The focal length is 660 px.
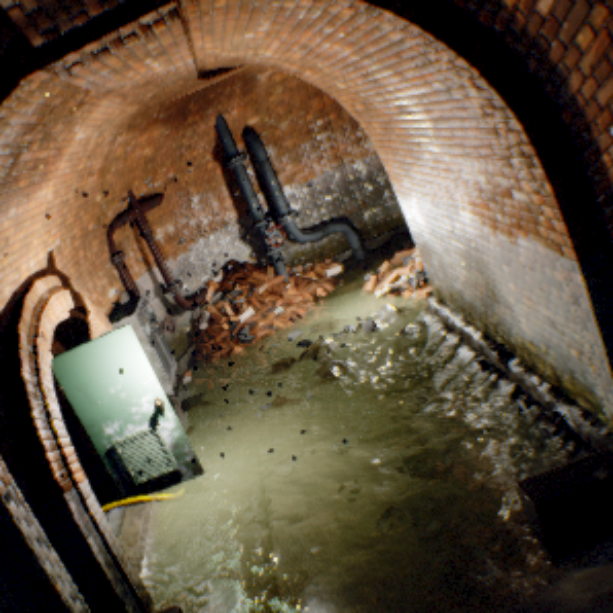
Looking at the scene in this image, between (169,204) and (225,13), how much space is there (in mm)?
7865

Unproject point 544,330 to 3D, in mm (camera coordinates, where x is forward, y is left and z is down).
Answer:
(6211, -2017, 235)

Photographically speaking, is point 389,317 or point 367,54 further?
point 389,317

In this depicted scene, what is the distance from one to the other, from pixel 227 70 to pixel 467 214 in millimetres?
5069

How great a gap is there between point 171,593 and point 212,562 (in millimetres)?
604

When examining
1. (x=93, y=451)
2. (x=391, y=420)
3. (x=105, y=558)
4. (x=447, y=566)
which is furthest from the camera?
(x=391, y=420)

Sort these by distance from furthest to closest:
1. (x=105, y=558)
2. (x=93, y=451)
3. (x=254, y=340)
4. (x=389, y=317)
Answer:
(x=254, y=340), (x=389, y=317), (x=93, y=451), (x=105, y=558)

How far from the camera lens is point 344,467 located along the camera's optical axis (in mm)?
7836

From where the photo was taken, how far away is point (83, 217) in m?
9.33

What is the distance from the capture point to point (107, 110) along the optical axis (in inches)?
293

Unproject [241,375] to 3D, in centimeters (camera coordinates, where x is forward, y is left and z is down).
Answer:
(1153, 120, 123)

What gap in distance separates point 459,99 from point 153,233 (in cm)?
799

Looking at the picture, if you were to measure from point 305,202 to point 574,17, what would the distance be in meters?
10.6

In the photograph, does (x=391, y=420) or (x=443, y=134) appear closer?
(x=443, y=134)

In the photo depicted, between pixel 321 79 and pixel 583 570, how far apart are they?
5910mm

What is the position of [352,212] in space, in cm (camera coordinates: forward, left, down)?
(1435, -85, -192)

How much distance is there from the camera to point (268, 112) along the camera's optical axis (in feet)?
42.9

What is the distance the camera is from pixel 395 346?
961cm

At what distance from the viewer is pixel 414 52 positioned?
4.93m

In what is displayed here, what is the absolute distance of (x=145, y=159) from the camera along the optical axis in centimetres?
1148

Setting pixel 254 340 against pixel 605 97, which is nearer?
pixel 605 97

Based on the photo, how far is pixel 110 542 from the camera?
552cm

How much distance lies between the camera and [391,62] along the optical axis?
557 cm
